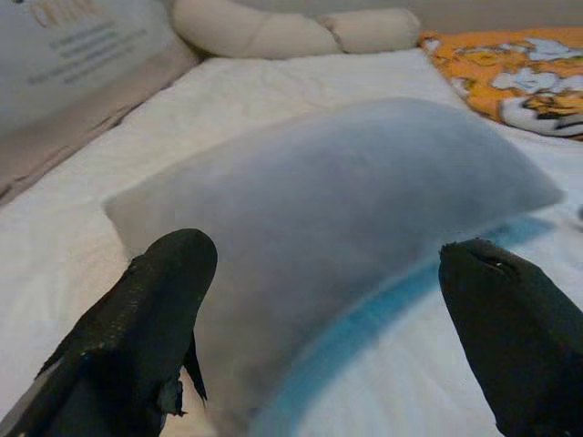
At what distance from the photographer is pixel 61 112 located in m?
0.688

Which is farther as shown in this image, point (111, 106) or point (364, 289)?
point (111, 106)

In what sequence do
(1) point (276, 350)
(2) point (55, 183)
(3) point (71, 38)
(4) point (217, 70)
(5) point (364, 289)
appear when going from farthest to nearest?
(4) point (217, 70) > (3) point (71, 38) > (2) point (55, 183) > (5) point (364, 289) > (1) point (276, 350)

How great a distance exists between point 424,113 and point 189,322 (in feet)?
1.096

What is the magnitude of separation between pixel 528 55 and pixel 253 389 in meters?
1.085

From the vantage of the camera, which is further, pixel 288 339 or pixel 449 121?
pixel 449 121

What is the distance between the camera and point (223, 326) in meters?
0.231

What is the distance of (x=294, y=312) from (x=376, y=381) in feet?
0.386

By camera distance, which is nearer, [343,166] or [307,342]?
[307,342]

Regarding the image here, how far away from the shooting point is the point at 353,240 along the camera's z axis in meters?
0.266

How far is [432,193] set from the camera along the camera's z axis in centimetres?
30.3

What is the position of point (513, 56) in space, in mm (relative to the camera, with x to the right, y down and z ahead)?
(555, -412, 941)

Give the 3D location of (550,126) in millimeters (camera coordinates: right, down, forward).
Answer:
(421, -154, 610)

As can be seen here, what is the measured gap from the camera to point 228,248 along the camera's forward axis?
250 millimetres

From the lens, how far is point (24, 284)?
15.80 inches

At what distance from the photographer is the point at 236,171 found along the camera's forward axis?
0.288 m

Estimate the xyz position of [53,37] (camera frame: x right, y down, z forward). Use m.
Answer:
(-0.441, -0.334, 0.684)

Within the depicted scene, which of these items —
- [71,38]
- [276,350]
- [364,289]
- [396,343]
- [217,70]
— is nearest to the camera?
[276,350]

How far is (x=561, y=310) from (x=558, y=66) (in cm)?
106.7

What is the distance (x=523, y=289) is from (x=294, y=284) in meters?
0.179

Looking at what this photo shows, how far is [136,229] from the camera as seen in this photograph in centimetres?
30.8

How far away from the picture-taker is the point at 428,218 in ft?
0.990

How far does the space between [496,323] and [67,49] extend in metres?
0.864
